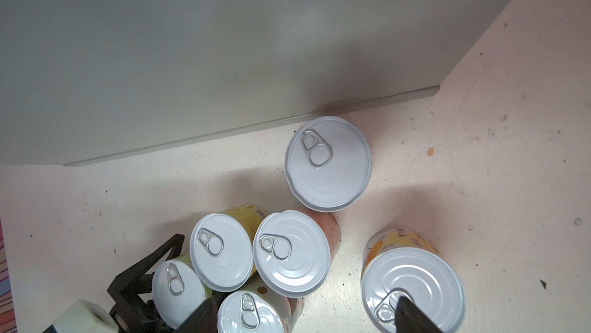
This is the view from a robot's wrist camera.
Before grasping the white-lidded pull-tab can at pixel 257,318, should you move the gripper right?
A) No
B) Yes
A
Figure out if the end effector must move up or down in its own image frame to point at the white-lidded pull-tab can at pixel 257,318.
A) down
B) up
A
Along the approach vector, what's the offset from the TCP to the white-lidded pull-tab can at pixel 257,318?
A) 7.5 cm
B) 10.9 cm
A
